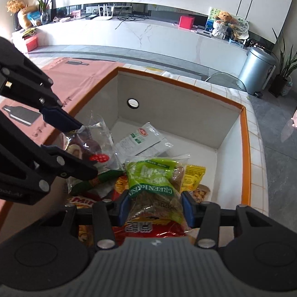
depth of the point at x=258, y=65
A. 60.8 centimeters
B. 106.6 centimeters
B
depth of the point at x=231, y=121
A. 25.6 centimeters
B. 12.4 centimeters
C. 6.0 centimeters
A
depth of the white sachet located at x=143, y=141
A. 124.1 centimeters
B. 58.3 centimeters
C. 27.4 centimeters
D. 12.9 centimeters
C
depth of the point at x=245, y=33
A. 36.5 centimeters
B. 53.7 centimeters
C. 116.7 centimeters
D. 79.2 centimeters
C
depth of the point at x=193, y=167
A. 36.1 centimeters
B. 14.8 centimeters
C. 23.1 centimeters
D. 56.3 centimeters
C
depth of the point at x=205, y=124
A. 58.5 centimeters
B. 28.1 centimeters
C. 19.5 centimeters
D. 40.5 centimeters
B
